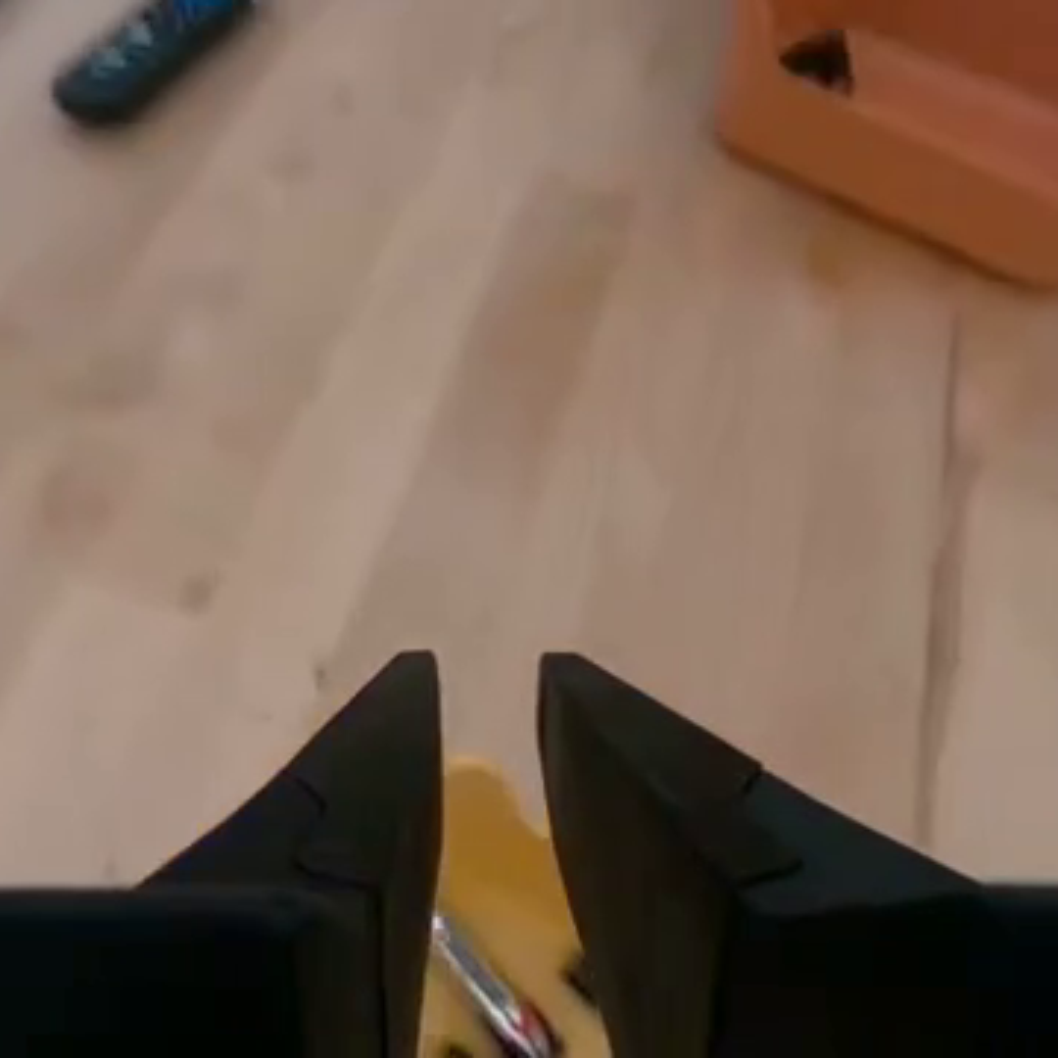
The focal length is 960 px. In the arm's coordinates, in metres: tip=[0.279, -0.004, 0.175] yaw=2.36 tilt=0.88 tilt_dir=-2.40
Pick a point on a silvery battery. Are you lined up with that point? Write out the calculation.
Silvery battery: at (465, 980)
Spot straight below the gripper: (415, 938)
Gap right in the image ≈ 0.015 m
Gap up in the image ≈ -0.011 m
Image right, in the arm's axes = (cos(yaw), sin(yaw)) = (cos(2.36), sin(2.36)) = (-0.710, 0.704)
Image up, in the arm's axes = (-sin(yaw), cos(yaw)) = (-0.704, -0.710)
Move = gap right · image right + gap up · image up = 0.015 · (-0.710, 0.704) + (-0.011) · (-0.704, -0.710) = (-0.003, 0.018) m
Goal = tip + move = (0.279, -0.004) + (-0.003, 0.018) = (0.276, 0.014) m
Length of the move = √((-0.003)² + 0.018²) = 0.018 m
Lined up (within 0.02 m)? 0.018 < 0.02, so yes
